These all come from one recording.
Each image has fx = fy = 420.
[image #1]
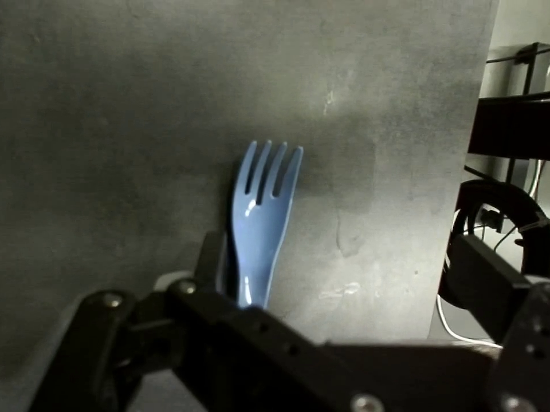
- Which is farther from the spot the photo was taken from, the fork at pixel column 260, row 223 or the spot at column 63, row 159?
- the fork at pixel column 260, row 223
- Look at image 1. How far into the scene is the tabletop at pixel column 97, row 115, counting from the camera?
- about 16.0 cm
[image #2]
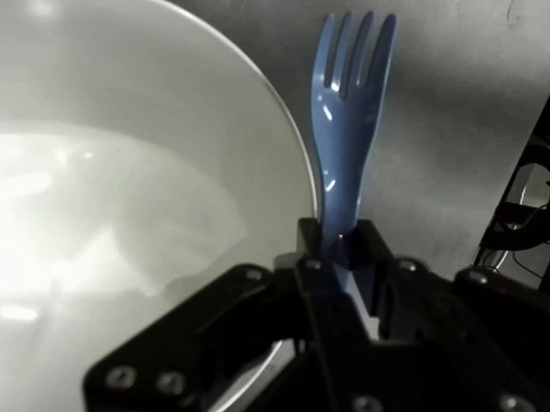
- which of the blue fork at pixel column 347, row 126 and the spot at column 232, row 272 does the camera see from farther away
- the blue fork at pixel column 347, row 126
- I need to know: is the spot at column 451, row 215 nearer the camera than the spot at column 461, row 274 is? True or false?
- false
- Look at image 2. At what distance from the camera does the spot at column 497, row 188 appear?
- about 31.5 cm
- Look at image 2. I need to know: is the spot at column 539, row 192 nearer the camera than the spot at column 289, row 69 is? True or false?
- false
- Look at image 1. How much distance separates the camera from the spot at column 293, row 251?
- about 19.9 cm
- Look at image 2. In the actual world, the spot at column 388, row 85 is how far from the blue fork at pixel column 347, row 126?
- about 12.9 cm
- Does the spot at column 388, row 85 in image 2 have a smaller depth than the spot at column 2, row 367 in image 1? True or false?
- false
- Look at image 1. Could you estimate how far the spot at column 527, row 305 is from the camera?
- about 10.6 cm
